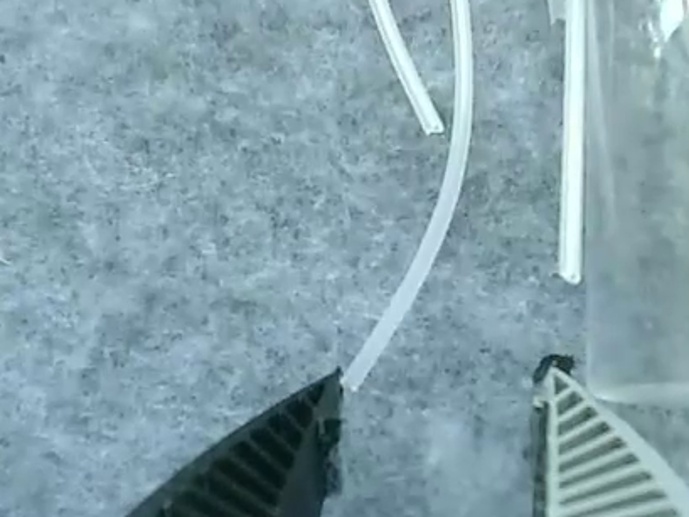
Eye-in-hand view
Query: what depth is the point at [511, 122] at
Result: Roughly 0.135 m.
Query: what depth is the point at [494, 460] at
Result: Roughly 0.130 m.
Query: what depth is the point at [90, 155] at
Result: Roughly 0.143 m.
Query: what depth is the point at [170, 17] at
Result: Roughly 0.144 m.
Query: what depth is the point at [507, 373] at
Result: Roughly 0.131 m.
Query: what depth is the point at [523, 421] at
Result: Roughly 0.130 m.
